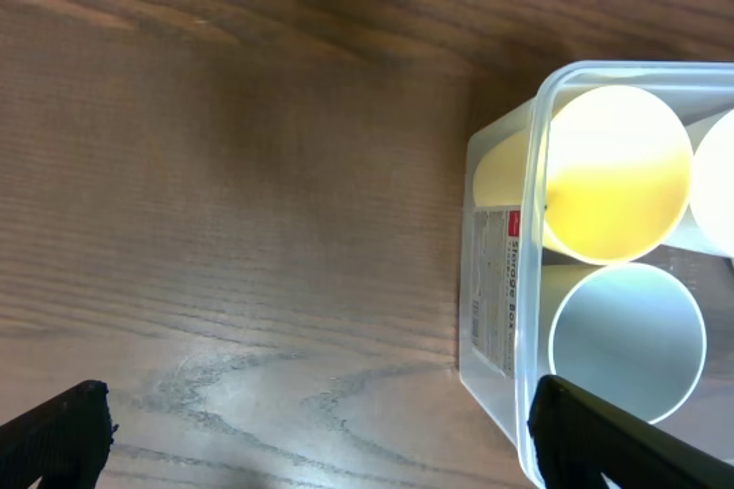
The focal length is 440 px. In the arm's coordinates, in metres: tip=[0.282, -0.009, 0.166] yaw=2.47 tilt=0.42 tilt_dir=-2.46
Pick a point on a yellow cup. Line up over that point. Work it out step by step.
Yellow cup: at (617, 144)
Spot straight below the gripper: (281, 288)
Offset right in the picture ≈ 0.162 m
Offset up in the picture ≈ 0.080 m
Picture right, in the arm's axes = (cos(yaw), sin(yaw)) = (cos(2.47), sin(2.47)) = (-0.783, 0.622)
Picture up, in the arm's axes = (-sin(yaw), cos(yaw)) = (-0.622, -0.783)
Move = offset right * picture right + offset up * picture up = 0.162 * (-0.783, 0.622) + 0.080 * (-0.622, -0.783) = (-0.177, 0.038) m
New position = tip + move = (0.282, -0.009) + (-0.177, 0.038) = (0.105, 0.029) m
Distance to move = sqrt((-0.177)^2 + 0.038^2) = 0.181 m
Lined up already (within 0.02 m)? 0.181 >= 0.02, so no
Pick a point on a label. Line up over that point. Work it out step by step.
Label: at (494, 237)
Spot straight below the gripper: (281, 288)
Offset right in the picture ≈ 0.106 m
Offset up in the picture ≈ 0.034 m
Picture right, in the arm's axes = (cos(yaw), sin(yaw)) = (cos(2.47), sin(2.47)) = (-0.783, 0.622)
Picture up, in the arm's axes = (-sin(yaw), cos(yaw)) = (-0.622, -0.783)
Move = offset right * picture right + offset up * picture up = 0.106 * (-0.783, 0.622) + 0.034 * (-0.622, -0.783) = (-0.104, 0.039) m
New position = tip + move = (0.282, -0.009) + (-0.104, 0.039) = (0.178, 0.030) m
Distance to move = sqrt((-0.104)^2 + 0.039^2) = 0.111 m
Lined up already (within 0.02 m)? 0.111 >= 0.02, so no
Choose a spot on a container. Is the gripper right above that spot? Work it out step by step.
Container: at (699, 87)
Spot straight below the gripper: (281, 288)
Offset right in the picture ≈ 0.179 m
Offset up in the picture ≈ 0.101 m
Picture right, in the arm's axes = (cos(yaw), sin(yaw)) = (cos(2.47), sin(2.47)) = (-0.783, 0.622)
Picture up, in the arm's axes = (-sin(yaw), cos(yaw)) = (-0.622, -0.783)
Move = offset right * picture right + offset up * picture up = 0.179 * (-0.783, 0.622) + 0.101 * (-0.622, -0.783) = (-0.203, 0.032) m
New position = tip + move = (0.282, -0.009) + (-0.203, 0.032) = (0.079, 0.023) m
Distance to move = sqrt((-0.203)^2 + 0.032^2) = 0.206 m
Lined up (within 0.02 m)? 0.206 >= 0.02, so no
